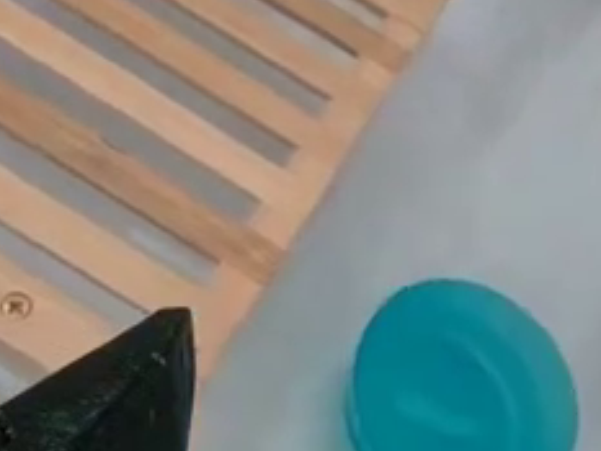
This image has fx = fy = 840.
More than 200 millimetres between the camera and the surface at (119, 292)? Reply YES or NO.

YES

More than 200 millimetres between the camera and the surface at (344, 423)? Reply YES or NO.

YES

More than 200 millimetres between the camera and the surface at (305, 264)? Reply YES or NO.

YES

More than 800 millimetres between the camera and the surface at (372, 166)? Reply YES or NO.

NO

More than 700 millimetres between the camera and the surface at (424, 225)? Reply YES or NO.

NO

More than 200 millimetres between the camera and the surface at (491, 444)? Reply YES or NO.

YES

